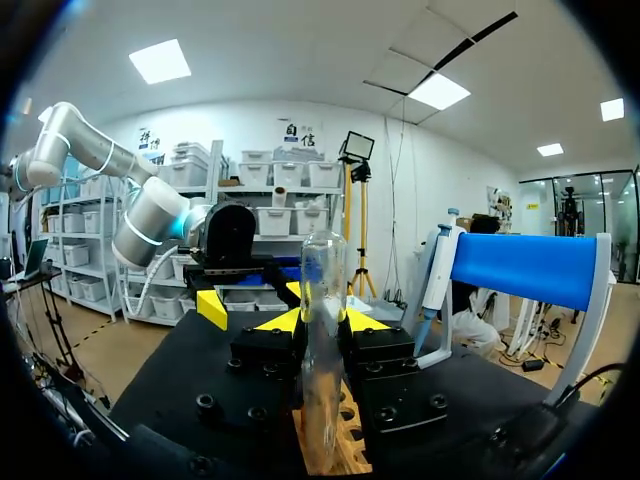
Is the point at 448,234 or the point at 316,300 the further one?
the point at 448,234

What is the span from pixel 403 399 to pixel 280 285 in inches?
8.95

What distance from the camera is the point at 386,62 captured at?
4.930 feet

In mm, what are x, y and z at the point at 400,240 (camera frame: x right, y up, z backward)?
(991, -85, -2625)

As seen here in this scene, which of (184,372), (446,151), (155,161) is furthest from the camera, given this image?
(446,151)

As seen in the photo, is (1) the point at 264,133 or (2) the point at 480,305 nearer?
(2) the point at 480,305

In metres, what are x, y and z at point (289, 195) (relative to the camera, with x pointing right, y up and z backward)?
(-0.313, 0.346, -1.861)

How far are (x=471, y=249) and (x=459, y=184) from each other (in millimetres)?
3522

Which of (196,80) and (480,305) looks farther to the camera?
(196,80)

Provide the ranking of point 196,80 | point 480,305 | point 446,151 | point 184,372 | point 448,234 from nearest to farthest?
1. point 448,234
2. point 184,372
3. point 480,305
4. point 196,80
5. point 446,151

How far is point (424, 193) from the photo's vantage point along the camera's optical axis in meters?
2.75

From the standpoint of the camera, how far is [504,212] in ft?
10.99

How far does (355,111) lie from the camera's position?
8.126 ft

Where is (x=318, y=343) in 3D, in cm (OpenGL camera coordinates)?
(-0.2, -4.6, -8.1)

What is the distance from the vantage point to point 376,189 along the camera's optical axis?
2532 mm

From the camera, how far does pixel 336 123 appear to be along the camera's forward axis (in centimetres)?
241.9

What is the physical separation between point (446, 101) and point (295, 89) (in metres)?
1.86

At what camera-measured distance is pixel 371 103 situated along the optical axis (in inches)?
91.37

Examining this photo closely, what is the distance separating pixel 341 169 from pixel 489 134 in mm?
2912

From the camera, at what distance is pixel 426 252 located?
0.31 m

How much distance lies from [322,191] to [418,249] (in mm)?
1435

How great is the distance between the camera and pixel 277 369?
0.198 feet

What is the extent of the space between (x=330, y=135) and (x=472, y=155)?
282.2 centimetres
